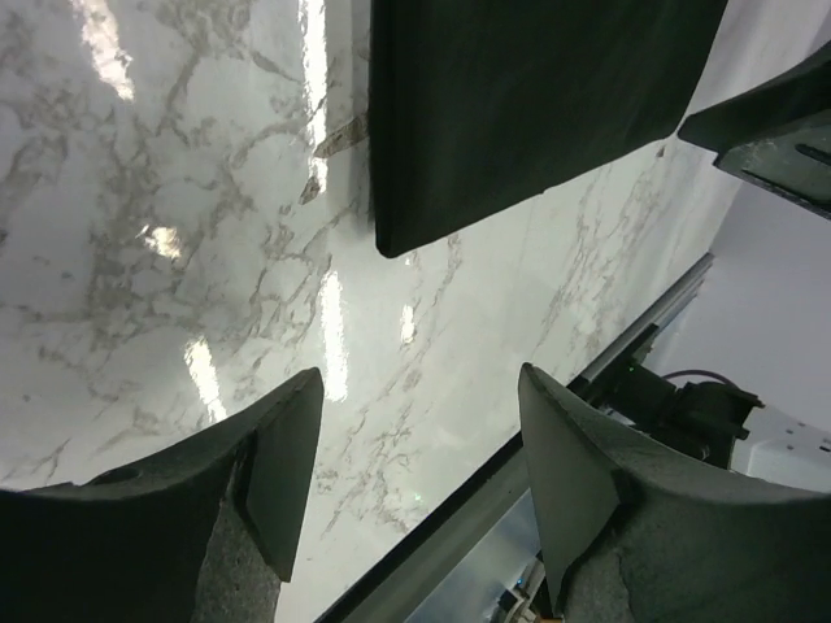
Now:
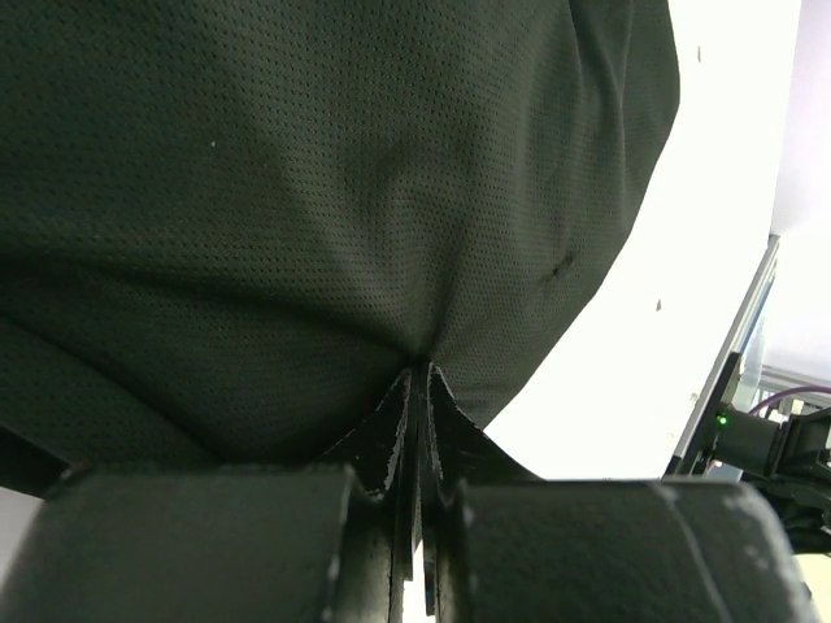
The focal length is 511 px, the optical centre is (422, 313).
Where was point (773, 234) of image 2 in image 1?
[710, 252]
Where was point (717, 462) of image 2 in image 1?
[610, 410]
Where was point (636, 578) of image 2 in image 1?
on the gripper
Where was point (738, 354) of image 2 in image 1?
[656, 328]
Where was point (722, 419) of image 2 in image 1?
[630, 368]
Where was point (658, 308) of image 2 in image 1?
[660, 156]
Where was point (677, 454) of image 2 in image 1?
[584, 376]
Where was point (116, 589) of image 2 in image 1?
on the gripper
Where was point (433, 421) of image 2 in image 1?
on the gripper
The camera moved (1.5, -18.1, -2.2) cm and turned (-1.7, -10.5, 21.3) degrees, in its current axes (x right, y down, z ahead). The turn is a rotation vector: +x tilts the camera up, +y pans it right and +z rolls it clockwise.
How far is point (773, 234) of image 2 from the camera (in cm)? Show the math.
Same point in image 1: (710, 252)
Lens distortion: small
Without the rotation = (710, 252) rotated by (1.7, 10.5, -21.3) degrees = (796, 95)
Disparity in y = 95 − 234 = -139 px
Pixels from centre = 95 − 313 = -218 px
Depth = (focal length × move down − pixels from centre × move ahead) ÷ disparity = (511 × (-18.1) − (-218) × (-2.2)) ÷ (-139) = (-9249.1 − 479.6) ÷ (-139) = -9728.7 ÷ (-139) = 70.0 cm
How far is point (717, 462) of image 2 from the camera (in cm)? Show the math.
Same point in image 1: (610, 410)
Lens distortion: small
Without the rotation = (610, 410) rotated by (1.7, 10.5, -21.3) degrees = (745, 303)
Disparity in y = 303 − 462 = -159 px
Pixels from centre = 303 − 313 = -10 px
Depth = (focal length × move down − pixels from centre × move ahead) ÷ disparity = (511 × (-18.1) − (-10) × (-2.2)) ÷ (-159) = (-9249.1 − 22) ÷ (-159) = -9271.1 ÷ (-159) = 58.3 cm
